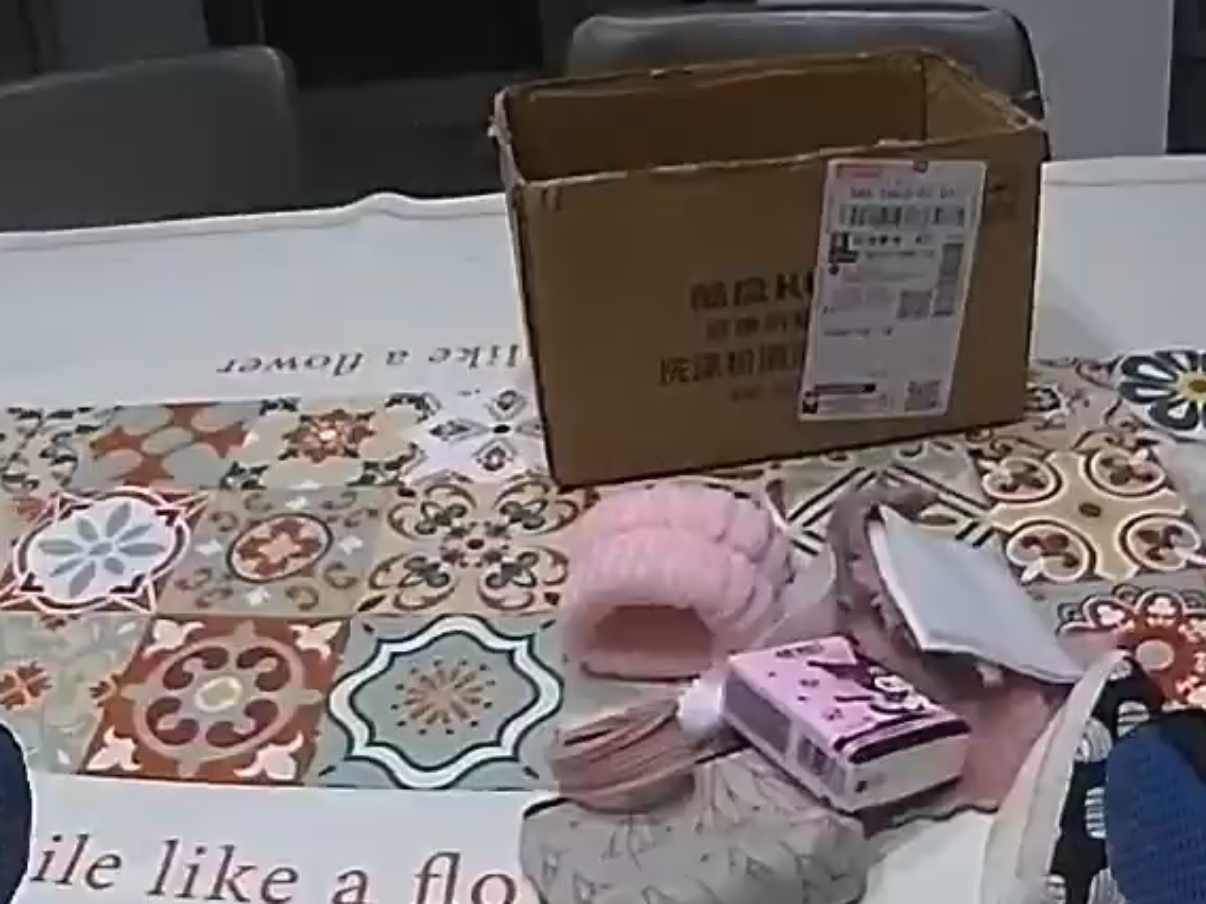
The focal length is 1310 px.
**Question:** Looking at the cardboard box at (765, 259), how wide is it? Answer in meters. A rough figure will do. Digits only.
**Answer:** 0.23

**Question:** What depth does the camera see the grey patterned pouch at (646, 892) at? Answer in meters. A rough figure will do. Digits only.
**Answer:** 0.35

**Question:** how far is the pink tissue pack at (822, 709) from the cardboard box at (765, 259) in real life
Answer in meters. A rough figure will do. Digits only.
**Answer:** 0.21

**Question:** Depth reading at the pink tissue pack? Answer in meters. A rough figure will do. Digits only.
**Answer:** 0.40

